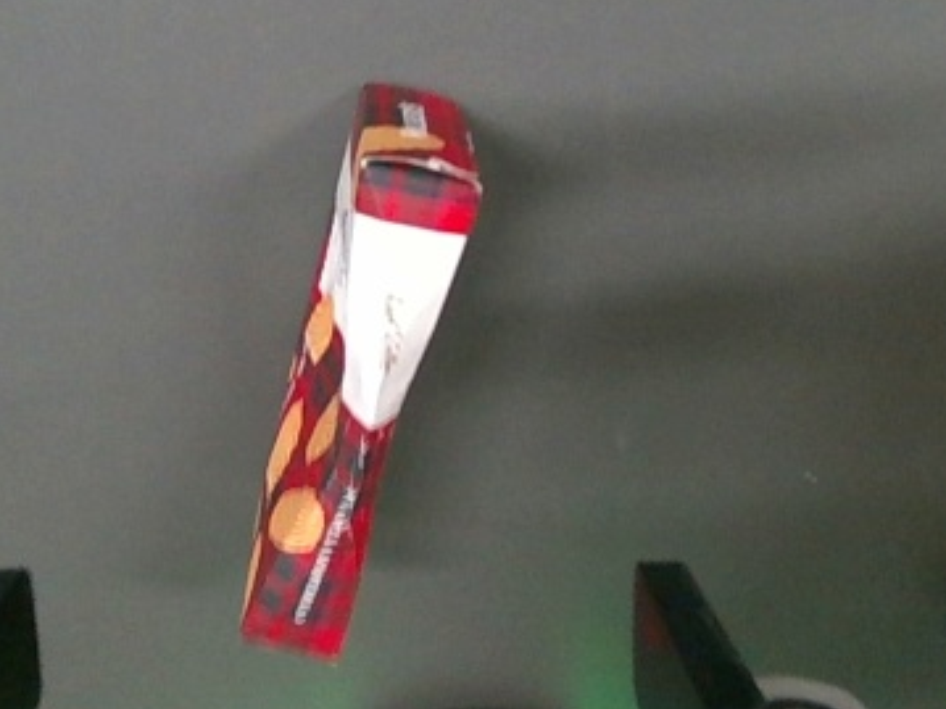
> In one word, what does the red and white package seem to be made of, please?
Cardboard
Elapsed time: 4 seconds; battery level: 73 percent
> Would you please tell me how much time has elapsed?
The elapsed time is 4 seconds.
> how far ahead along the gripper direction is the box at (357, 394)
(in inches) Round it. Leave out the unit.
7
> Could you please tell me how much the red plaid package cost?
I'm sorry, but I can't tell its price from the photo.
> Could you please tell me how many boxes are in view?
Just one box.
